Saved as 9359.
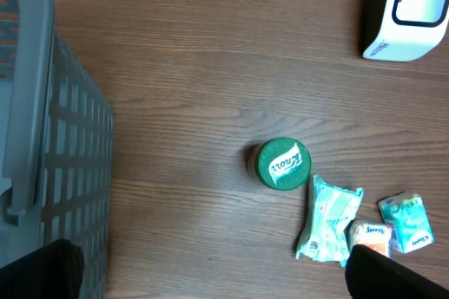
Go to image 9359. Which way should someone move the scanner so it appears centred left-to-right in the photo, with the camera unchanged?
Left.

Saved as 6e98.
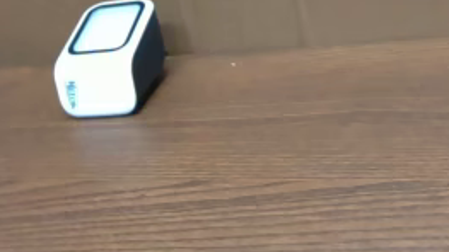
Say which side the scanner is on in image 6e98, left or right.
Left.

